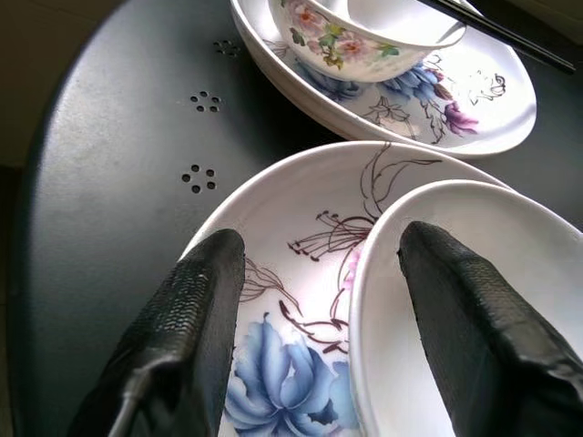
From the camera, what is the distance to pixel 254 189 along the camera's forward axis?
0.131 meters

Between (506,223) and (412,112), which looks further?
(412,112)

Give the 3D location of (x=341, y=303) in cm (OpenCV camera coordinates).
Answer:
(2.0, 3.7, 15.1)

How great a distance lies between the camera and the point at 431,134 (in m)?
0.234

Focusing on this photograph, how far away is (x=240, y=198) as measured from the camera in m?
0.126

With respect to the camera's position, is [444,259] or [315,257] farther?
[315,257]

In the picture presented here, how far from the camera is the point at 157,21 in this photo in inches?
8.52

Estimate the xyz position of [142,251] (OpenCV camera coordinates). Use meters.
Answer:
(-0.058, 0.015, 0.143)

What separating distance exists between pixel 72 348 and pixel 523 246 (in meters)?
0.174

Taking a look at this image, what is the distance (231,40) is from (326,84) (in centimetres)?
6.6

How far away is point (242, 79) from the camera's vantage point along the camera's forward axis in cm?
21.5

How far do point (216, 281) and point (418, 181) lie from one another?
0.416ft

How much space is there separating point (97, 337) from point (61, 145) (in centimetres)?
8.6

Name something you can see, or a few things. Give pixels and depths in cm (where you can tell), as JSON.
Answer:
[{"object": "floral bowl", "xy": [355, 41], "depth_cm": 18.1}, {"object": "white bowl", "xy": [397, 319]}]

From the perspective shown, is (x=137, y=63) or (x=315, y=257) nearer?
(x=315, y=257)

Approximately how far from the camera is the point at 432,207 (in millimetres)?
139

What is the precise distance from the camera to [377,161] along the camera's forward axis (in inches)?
6.45

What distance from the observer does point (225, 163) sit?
18.0 centimetres
